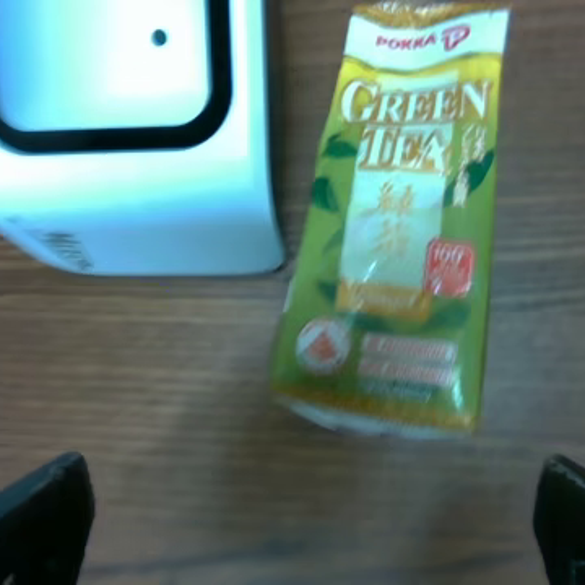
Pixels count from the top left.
The packet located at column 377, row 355 sits 5.3 cm from the gripper's fingertips.
